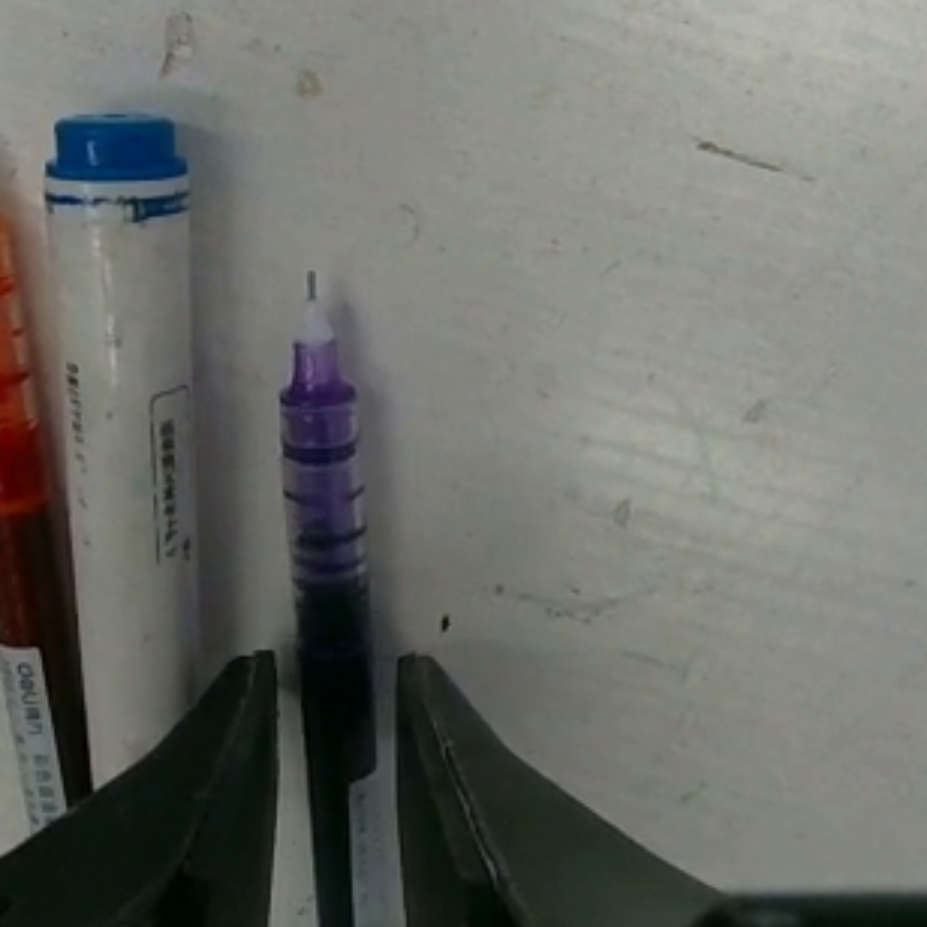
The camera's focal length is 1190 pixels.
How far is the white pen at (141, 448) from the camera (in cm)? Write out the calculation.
True size: about 1.4 cm
Edges: (63, 450), (189, 447)
Size in the image = sqrt((189 - 63)^2 + (450 - 447)^2) = 126 px
Distance from the camera = focal length * true size / size in the image = 1190 * 1.4 / 126 = 13.2 cm
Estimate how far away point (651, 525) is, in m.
0.146
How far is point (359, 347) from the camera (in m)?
0.140
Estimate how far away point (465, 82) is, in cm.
12.8
